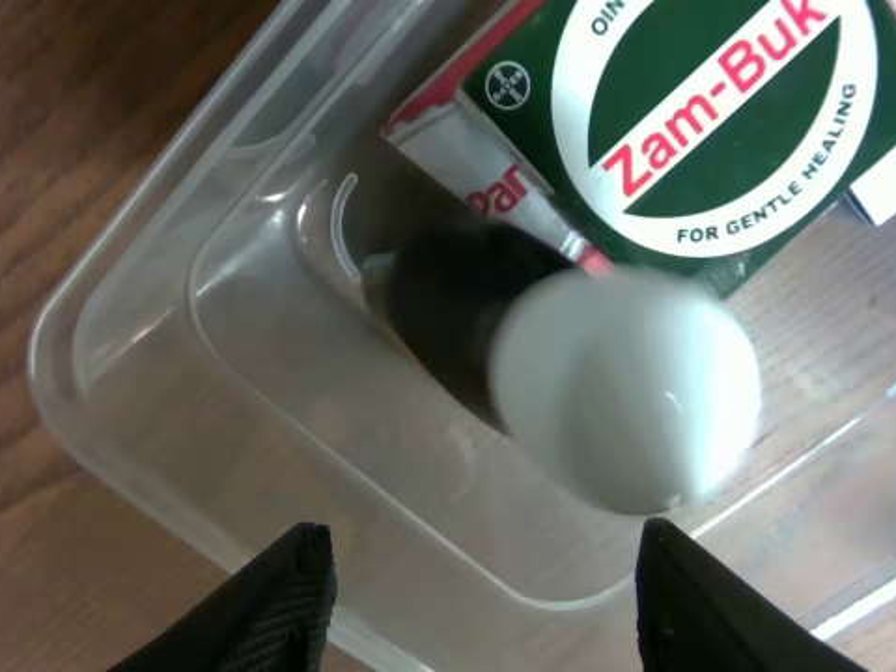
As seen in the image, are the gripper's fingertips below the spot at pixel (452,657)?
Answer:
no
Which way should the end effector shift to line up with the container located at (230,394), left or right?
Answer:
left
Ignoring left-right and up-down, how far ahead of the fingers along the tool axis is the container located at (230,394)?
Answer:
3.7in
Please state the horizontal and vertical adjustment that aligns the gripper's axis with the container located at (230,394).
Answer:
left by 3.0in / down by 1.2in
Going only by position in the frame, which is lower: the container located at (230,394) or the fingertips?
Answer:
the fingertips
